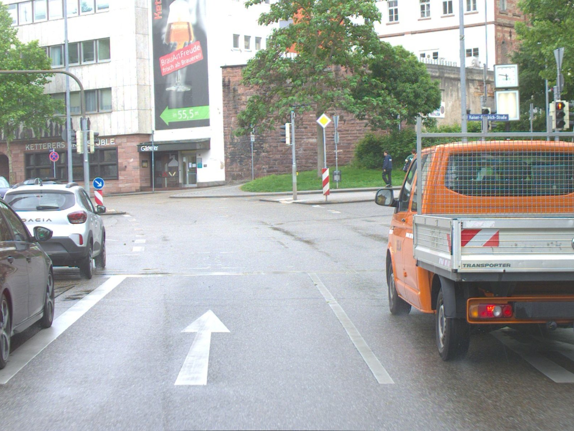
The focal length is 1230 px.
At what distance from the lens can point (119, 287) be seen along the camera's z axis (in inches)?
689

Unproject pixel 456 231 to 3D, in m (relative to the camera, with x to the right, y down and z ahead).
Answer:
(1.28, 0.12, 9.35)

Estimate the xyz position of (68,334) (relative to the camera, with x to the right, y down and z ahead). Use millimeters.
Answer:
(-2180, 1179, 12241)

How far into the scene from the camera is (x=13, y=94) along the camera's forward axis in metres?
79.4

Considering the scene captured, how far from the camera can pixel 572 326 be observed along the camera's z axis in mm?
8876

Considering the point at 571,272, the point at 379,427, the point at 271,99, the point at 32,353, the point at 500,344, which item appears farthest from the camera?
the point at 271,99

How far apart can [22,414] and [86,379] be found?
1339 mm

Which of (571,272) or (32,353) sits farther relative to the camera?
(32,353)

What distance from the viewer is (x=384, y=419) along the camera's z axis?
27.0 feet

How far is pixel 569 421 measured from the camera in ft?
27.2

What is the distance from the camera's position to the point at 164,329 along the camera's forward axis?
1273 centimetres

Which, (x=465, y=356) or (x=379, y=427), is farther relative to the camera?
(x=465, y=356)

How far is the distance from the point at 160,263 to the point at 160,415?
45.3 ft

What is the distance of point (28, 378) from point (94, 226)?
9014mm

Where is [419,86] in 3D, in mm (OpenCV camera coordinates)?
(6916, -6659, 64023)

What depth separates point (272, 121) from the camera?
61.3 metres

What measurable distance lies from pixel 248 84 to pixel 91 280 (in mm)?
58768

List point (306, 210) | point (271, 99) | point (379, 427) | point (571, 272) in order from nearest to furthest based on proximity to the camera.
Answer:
1. point (379, 427)
2. point (571, 272)
3. point (306, 210)
4. point (271, 99)

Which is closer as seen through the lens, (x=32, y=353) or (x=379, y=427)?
(x=379, y=427)

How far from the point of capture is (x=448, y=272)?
10364 mm

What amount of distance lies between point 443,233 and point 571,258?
6.82 feet

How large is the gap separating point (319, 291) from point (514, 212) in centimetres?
588

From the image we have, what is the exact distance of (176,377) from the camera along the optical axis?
9.87m
